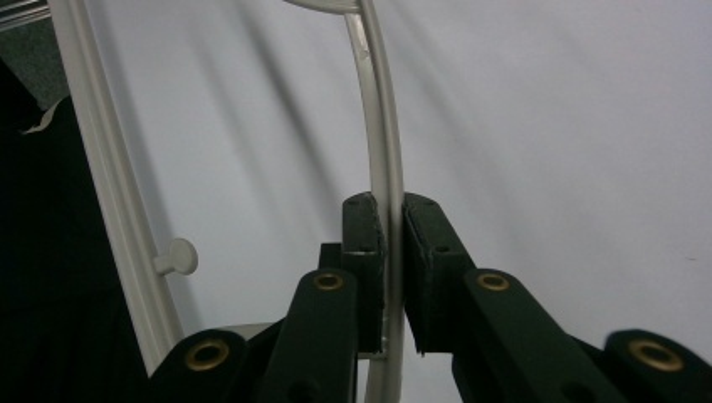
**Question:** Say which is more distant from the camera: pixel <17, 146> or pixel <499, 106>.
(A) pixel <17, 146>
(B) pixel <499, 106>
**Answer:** A

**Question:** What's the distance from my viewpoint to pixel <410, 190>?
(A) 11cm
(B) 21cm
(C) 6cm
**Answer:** B

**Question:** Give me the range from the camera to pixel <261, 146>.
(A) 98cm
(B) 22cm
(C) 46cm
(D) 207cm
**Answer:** B

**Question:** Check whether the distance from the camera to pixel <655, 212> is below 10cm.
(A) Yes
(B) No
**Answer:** B

